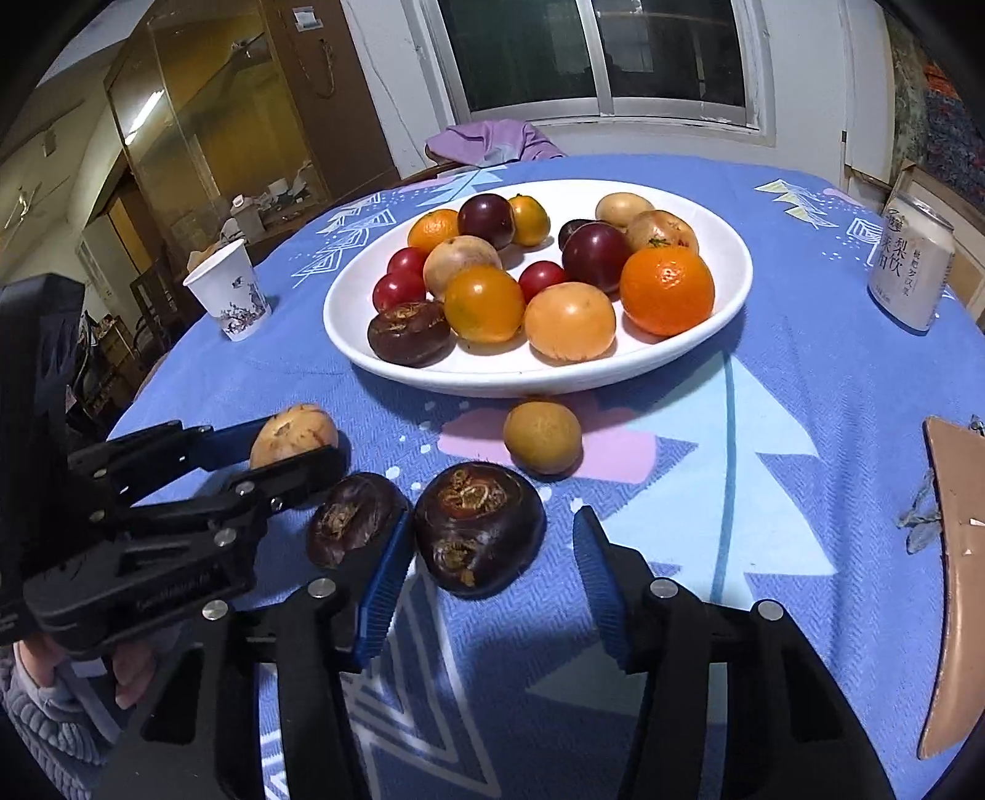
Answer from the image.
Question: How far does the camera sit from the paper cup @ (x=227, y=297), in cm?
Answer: Roughly 26.5 cm

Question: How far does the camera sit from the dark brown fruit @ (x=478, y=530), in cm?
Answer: Roughly 10.9 cm

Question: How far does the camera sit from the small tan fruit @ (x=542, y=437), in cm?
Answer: Roughly 12.7 cm

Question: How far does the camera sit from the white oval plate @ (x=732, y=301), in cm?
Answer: Roughly 12.9 cm

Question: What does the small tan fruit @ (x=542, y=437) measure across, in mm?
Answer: Roughly 28 mm

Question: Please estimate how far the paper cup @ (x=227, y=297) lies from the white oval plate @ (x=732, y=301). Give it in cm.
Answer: Roughly 36.9 cm

